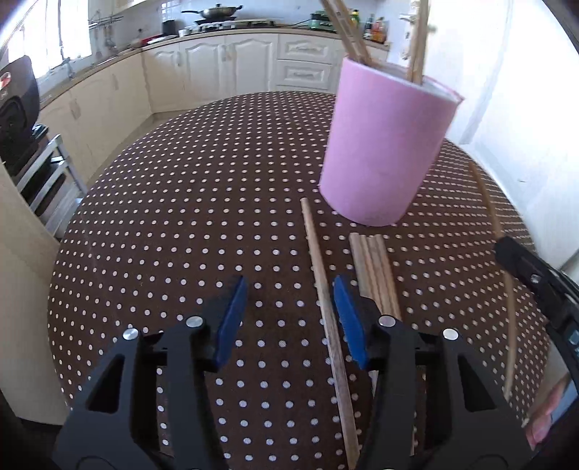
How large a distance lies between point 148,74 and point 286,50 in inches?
46.75

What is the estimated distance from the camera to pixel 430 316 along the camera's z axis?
0.411ft

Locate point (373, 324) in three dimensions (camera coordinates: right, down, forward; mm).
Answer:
(31, 38, 76)

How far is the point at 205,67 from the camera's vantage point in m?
1.326

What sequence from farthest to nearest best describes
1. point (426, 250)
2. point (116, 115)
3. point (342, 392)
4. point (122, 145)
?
point (122, 145) > point (116, 115) > point (426, 250) > point (342, 392)

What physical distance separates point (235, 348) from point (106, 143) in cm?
179.0

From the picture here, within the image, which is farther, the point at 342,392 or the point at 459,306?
the point at 459,306

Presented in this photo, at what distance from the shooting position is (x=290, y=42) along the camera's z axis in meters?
1.189

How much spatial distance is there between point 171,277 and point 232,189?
0.090 m

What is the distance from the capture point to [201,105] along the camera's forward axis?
1.601 meters

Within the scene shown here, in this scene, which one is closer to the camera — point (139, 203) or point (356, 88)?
point (356, 88)

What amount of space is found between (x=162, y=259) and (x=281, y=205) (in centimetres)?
10.1

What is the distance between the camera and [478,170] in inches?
10.21

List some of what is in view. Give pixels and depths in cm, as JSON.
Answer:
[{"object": "pink cup", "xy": [383, 144], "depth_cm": 10.9}, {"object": "single chopstick", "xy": [325, 296], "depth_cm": 13.1}]

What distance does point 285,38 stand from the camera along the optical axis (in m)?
1.167

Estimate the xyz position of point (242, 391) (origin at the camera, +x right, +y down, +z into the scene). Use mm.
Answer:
(-27, 93, 96)

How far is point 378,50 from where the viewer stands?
1.151 m

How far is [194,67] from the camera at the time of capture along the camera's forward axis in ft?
4.299
